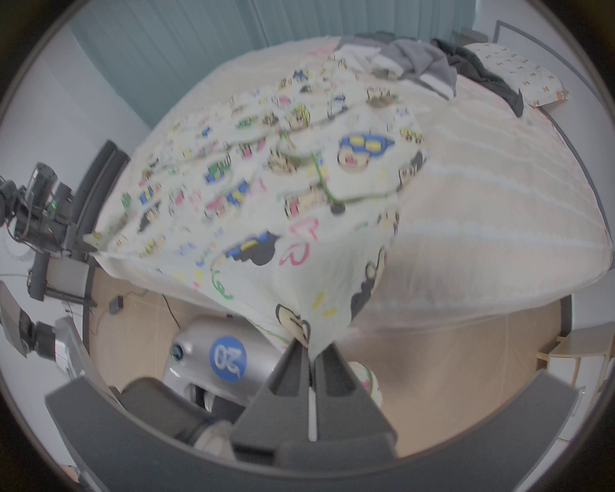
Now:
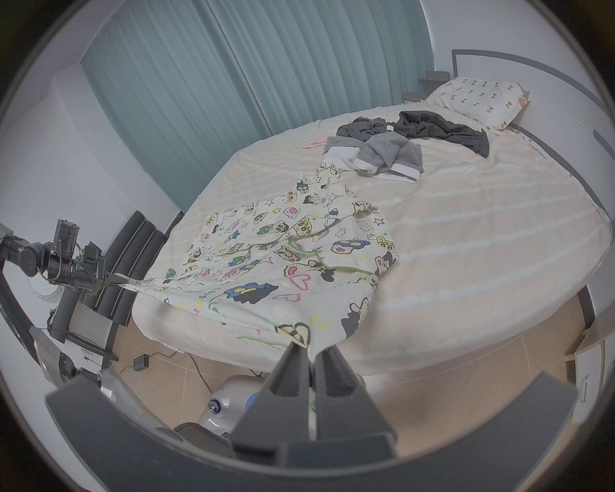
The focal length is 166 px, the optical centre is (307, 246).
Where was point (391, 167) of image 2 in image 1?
[420, 76]
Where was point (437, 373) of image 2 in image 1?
[419, 329]
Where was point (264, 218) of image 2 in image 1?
[246, 110]
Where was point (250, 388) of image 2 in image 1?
[216, 331]
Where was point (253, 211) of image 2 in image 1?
[231, 103]
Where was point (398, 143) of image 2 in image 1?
[432, 54]
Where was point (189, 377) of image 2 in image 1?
[160, 313]
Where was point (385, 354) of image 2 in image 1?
[404, 303]
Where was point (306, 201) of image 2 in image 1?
[303, 90]
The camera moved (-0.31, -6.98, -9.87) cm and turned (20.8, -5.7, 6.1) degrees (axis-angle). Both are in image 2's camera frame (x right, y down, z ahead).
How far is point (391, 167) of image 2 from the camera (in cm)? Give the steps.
In image 1: (420, 76)
Lens distortion: too large to triangulate
Depth by eye ≈ 38.5 cm
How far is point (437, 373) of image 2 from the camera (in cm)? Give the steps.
In image 1: (419, 329)
Lens distortion: too large to triangulate
Depth by eye ≈ 39.0 cm
